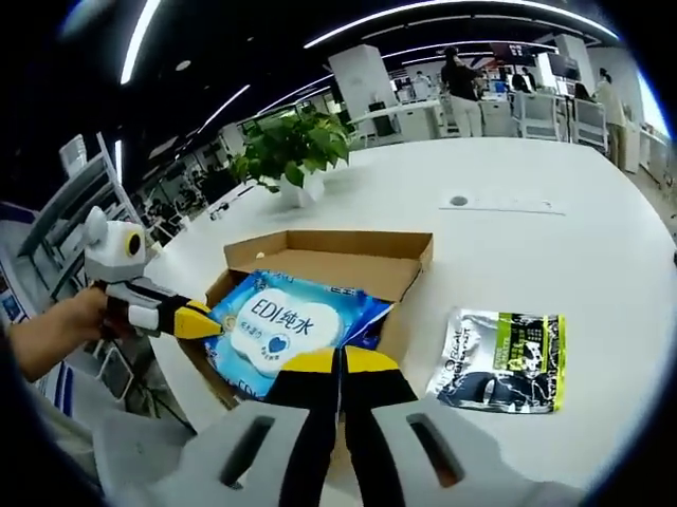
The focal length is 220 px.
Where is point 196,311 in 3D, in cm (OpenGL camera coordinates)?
(-14.8, -6.3, -19.0)

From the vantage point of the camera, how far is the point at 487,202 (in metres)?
0.385

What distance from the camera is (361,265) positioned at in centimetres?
31.7

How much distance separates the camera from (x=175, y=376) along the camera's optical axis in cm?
29.4

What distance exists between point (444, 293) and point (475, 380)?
0.130 meters

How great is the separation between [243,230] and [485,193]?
0.738m

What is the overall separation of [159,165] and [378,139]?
5.989 m

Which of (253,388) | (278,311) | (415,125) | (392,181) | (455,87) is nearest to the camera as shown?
(253,388)

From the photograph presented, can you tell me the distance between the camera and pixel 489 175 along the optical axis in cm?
46.0

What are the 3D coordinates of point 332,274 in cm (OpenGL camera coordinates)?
(-0.9, -3.2, -29.2)

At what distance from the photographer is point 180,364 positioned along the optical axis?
317 millimetres

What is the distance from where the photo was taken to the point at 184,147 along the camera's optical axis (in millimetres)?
4762

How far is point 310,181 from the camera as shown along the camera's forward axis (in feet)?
2.153

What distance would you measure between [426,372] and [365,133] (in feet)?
16.434

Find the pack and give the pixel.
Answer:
(280, 329)

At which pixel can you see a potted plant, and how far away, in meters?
[291,153], 0.552 meters

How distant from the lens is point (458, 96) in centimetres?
178.6

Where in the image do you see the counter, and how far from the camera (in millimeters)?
(509, 242), 286 millimeters

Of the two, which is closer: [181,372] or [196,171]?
[181,372]

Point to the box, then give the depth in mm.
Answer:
[339, 268], 309 mm

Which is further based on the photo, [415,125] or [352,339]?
[415,125]
